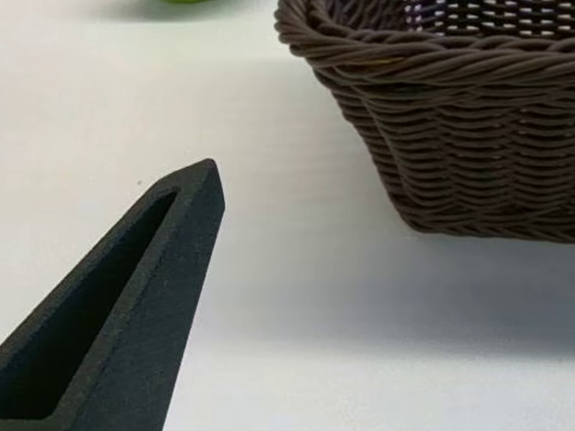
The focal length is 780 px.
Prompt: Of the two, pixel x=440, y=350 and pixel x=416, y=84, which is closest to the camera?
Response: Pixel x=416, y=84, by the look of it.

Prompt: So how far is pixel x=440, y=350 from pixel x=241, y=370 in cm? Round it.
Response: ~8 cm

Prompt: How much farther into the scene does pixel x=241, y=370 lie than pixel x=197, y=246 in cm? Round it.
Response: My estimate is 18 cm.

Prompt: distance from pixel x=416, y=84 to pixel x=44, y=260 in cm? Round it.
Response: Just about 20 cm.

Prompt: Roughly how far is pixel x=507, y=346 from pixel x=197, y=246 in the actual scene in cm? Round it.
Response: Looks like 20 cm.

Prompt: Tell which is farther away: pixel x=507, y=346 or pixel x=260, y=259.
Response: That's pixel x=260, y=259.

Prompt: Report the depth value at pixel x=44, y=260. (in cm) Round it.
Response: 37 cm or so.

